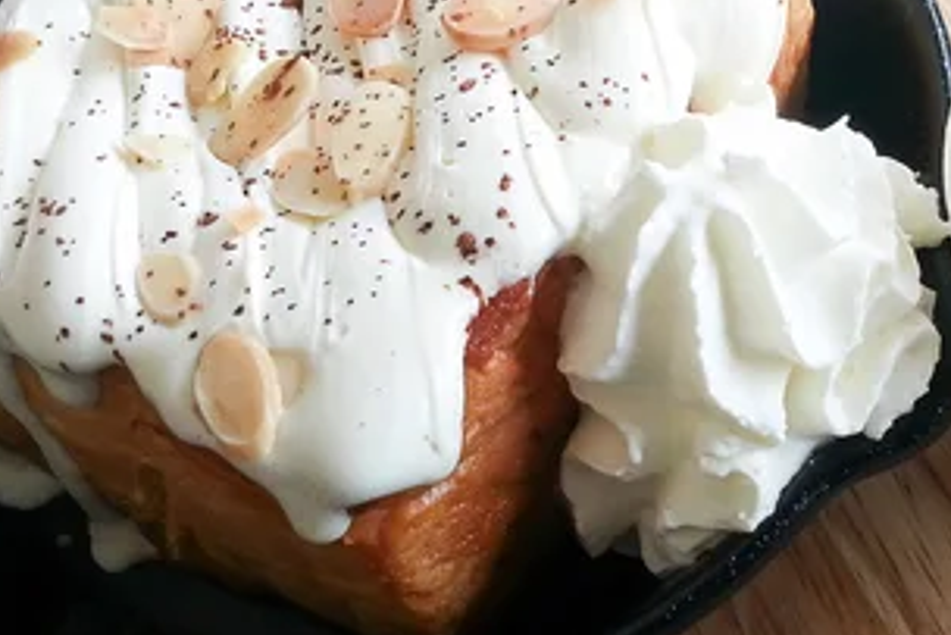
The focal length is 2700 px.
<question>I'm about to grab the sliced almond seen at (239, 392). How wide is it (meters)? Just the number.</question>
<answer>0.010</answer>
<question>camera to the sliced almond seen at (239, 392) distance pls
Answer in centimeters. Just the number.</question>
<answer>32.9</answer>
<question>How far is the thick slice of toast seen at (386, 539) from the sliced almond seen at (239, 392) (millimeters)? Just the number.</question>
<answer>27</answer>
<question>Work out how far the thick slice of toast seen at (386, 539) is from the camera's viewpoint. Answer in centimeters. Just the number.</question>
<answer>33.7</answer>
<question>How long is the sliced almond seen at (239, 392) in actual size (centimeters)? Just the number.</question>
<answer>1.6</answer>
